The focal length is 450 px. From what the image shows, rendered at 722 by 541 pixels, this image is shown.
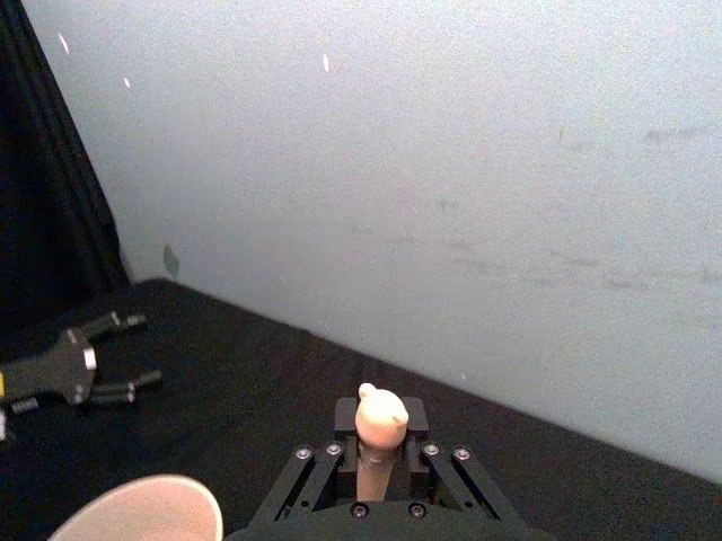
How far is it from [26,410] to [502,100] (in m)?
0.486

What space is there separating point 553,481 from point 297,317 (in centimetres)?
40.3

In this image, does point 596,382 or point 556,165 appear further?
point 596,382

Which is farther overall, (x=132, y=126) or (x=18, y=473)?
(x=132, y=126)

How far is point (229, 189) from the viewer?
2.121 ft

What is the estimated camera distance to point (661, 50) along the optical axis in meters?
0.287

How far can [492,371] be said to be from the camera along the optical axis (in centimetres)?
48.3

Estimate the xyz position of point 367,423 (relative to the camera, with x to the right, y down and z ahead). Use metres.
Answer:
(0.003, 0.048, 0.140)

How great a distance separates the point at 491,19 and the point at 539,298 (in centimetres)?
24.1

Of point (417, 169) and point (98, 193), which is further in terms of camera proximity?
point (98, 193)

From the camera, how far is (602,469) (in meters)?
0.393

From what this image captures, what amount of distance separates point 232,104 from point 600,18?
1.389 feet

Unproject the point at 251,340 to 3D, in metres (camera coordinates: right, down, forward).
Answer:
(-0.157, 0.103, 0.651)

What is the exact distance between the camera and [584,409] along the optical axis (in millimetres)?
430

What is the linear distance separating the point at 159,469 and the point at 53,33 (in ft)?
2.568

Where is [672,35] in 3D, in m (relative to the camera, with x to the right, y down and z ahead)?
(0.200, -0.150, 0.281)

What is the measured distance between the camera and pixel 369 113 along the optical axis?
1.464ft

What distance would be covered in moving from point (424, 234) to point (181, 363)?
392 mm

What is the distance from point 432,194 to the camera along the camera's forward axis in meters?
0.439

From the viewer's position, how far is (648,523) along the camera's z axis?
0.345 m

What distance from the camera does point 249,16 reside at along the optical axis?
0.490 metres

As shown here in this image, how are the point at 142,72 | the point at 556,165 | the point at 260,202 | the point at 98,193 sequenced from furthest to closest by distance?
the point at 98,193 > the point at 142,72 > the point at 260,202 > the point at 556,165

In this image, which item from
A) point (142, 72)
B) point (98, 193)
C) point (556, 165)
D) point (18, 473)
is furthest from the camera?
point (98, 193)
